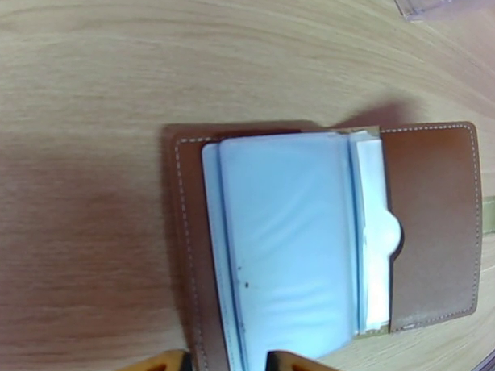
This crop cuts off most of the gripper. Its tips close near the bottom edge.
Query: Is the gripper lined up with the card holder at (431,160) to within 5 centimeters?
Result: no
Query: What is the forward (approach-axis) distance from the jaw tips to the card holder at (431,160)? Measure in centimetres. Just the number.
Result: 7.5
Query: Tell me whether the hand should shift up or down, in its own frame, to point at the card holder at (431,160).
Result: up
